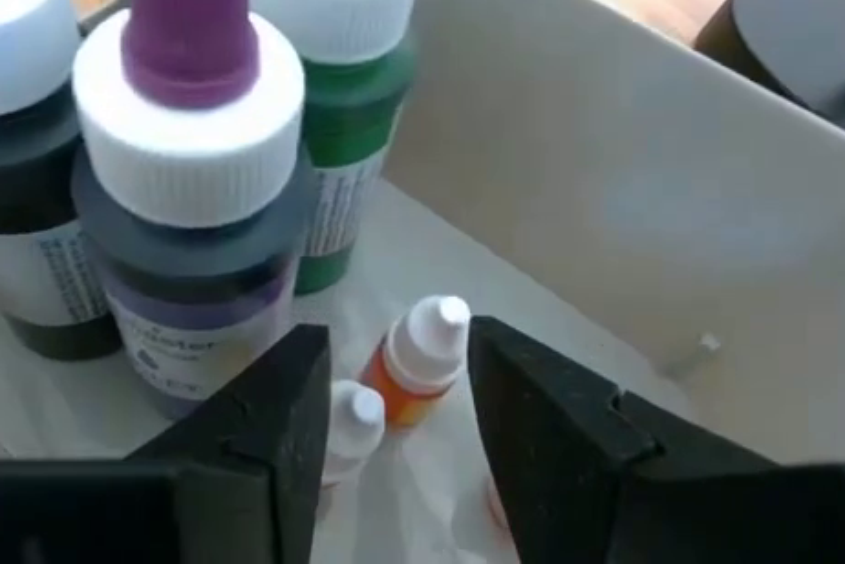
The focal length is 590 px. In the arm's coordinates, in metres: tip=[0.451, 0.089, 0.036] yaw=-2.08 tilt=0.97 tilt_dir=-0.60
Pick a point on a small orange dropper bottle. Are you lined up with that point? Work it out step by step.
Small orange dropper bottle: at (417, 359)
Where the gripper would land if it went straight down: (379, 379)
Error right in the image ≈ 0.007 m
Error up in the image ≈ 0.002 m
Image right, in the arm's axes = (cos(yaw), sin(yaw)) = (cos(-2.08), sin(-2.08)) = (-0.487, -0.873)
Image up, in the arm's axes = (-sin(yaw), cos(yaw)) = (0.873, -0.487)
Move = error right × image right + error up × image up = 0.007 × (-0.487, -0.873) + 0.002 × (0.873, -0.487) = (-0.002, -0.007) m
New position = tip + move = (0.451, 0.089) + (-0.002, -0.007) = (0.449, 0.082) m
Length of the move = √((-0.002)² + (-0.007)²) = 0.007 m
Lined up (within 0.02 m)? 0.007 < 0.02, so yes
